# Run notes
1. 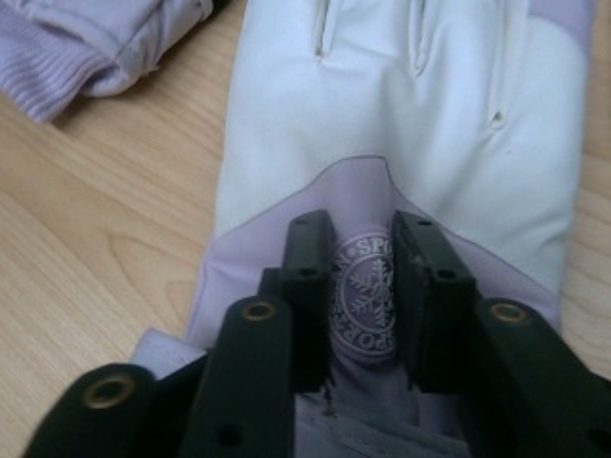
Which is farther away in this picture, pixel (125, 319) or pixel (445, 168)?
Pixel (125, 319).
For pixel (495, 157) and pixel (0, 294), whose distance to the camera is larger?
Pixel (0, 294).
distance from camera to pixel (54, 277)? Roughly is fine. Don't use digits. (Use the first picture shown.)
One hundred forty-three millimetres.
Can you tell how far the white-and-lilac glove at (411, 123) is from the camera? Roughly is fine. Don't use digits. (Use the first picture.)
One hundred eleven millimetres.
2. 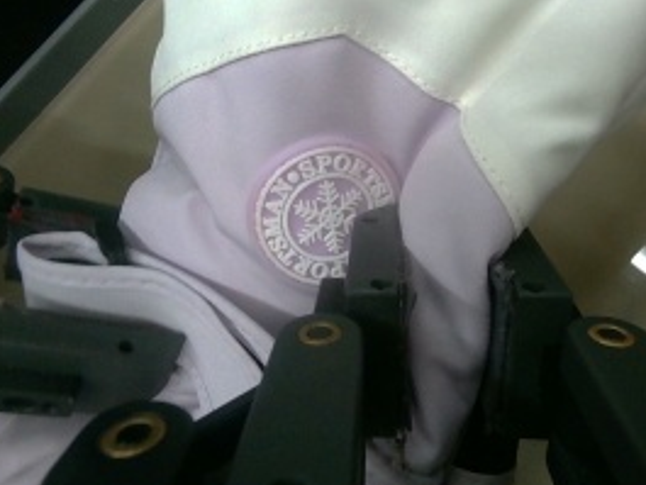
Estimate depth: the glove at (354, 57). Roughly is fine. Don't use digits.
Eighty-two millimetres.
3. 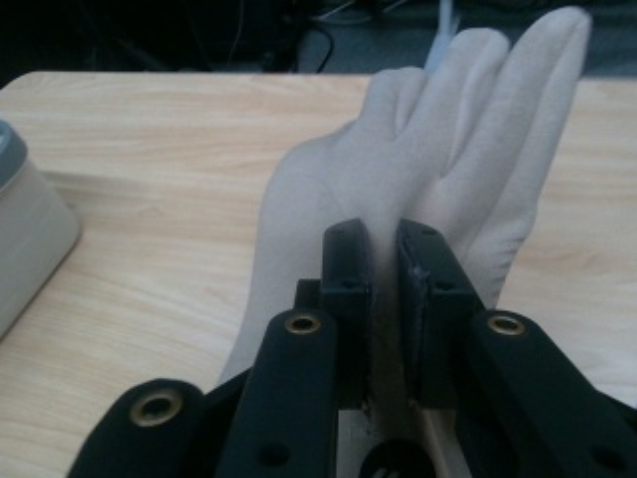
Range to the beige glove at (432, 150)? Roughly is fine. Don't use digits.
One hundred fourteen millimetres.
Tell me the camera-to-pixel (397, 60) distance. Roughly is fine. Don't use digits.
One thousand five hundred thirty-four millimetres.
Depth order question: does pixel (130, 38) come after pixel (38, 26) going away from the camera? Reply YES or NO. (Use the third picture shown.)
YES.
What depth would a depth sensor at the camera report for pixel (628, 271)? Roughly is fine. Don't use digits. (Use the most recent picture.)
Two hundred thirty-five millimetres.
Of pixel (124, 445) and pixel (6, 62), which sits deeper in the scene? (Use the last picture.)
Pixel (6, 62).
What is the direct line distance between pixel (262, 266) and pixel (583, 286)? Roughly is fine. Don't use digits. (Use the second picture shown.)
One hundred fourteen millimetres.
